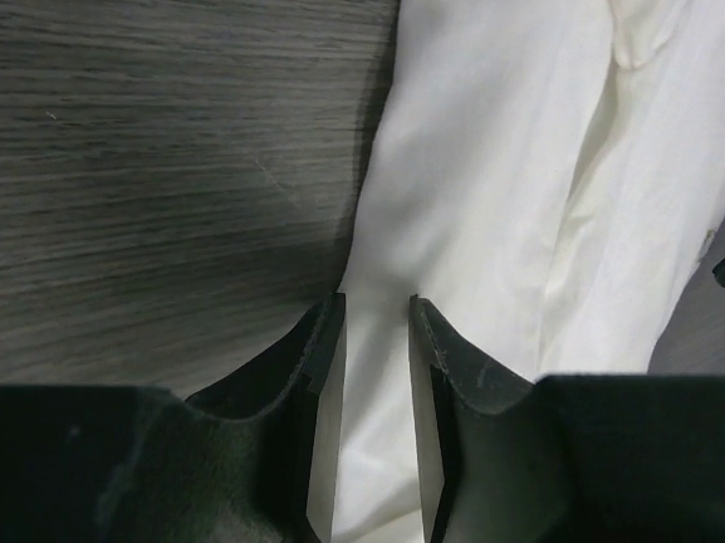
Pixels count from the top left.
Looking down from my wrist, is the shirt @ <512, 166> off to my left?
No.
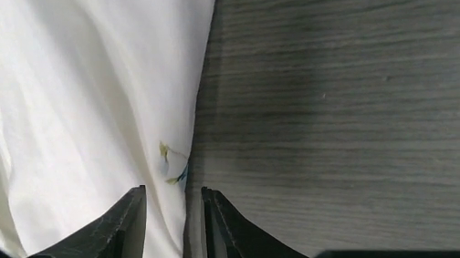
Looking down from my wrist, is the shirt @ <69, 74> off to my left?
Yes.
